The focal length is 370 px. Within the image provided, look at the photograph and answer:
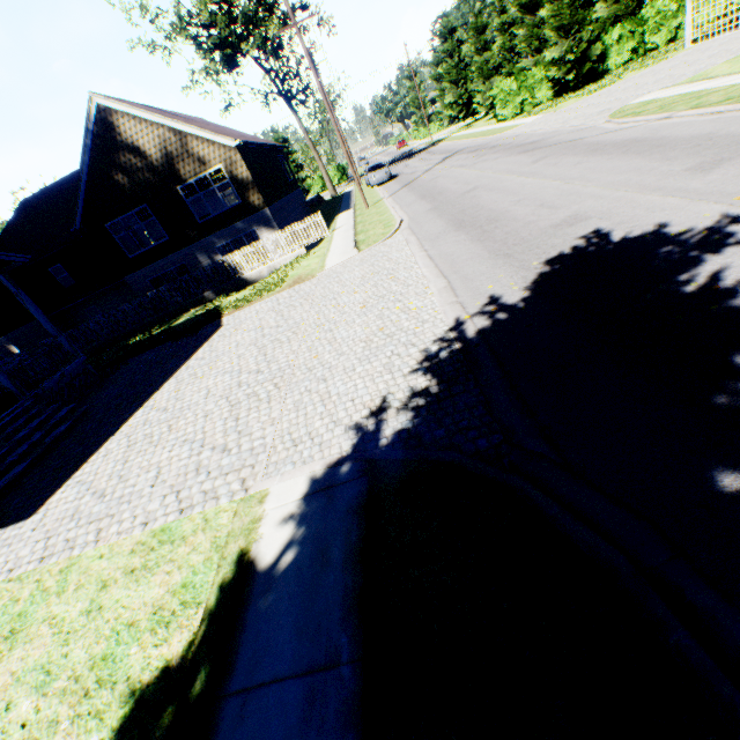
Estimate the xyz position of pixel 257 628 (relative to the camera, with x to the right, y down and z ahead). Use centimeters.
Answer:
(-97, 222, 318)

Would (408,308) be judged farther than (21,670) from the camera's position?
Yes

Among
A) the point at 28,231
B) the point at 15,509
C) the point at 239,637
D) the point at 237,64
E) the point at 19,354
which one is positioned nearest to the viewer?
the point at 239,637

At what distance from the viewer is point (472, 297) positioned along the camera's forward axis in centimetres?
688

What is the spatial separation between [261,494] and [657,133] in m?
14.5

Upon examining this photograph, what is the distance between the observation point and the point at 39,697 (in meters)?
3.62

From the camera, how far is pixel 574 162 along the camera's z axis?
12.0 m

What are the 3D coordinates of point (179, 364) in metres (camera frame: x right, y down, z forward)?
(-5.78, -0.16, 11.24)

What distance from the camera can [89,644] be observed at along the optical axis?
391 centimetres

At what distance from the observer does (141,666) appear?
3.45 m

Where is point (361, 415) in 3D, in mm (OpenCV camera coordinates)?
(-121, 639, 5176)

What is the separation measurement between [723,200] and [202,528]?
30.9ft

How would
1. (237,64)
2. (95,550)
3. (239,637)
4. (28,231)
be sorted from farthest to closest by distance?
(237,64) → (28,231) → (95,550) → (239,637)

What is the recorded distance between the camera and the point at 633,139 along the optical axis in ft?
37.6

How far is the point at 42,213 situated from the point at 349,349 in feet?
113

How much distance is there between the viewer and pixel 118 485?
653 centimetres

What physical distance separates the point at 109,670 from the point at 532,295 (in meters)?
7.07

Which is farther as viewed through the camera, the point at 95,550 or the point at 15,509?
the point at 15,509

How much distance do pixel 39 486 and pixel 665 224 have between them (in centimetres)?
1311

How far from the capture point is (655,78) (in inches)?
766

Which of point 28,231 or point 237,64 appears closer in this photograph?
point 28,231

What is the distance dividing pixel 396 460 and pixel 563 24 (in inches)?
1505

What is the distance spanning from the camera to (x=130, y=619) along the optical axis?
397cm
